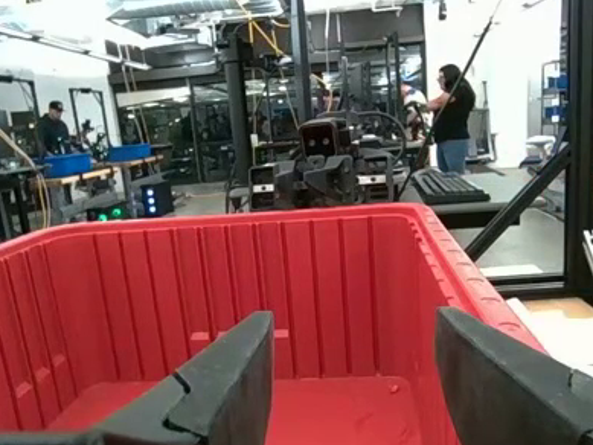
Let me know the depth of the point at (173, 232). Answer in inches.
22.6 in or so.

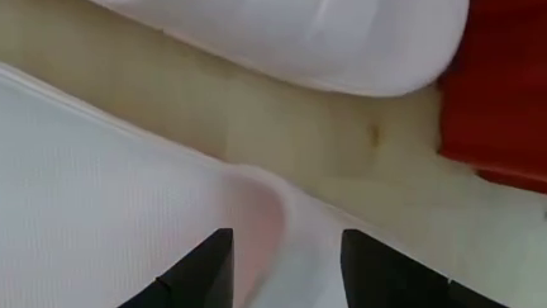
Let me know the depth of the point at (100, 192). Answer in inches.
5.8 in or so.

